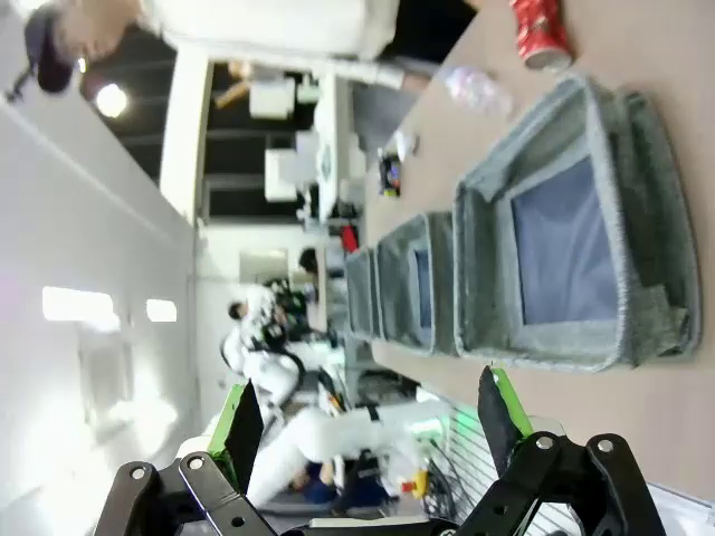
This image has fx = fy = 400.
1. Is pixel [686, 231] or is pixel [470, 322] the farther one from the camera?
pixel [470, 322]
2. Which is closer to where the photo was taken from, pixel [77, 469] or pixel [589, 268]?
pixel [589, 268]
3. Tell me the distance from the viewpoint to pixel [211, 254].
6143 mm
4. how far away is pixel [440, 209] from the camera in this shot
722 mm
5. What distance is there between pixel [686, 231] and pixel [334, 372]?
2322 mm
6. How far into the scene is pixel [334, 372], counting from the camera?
2443 mm
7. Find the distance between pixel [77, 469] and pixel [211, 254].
4445 mm
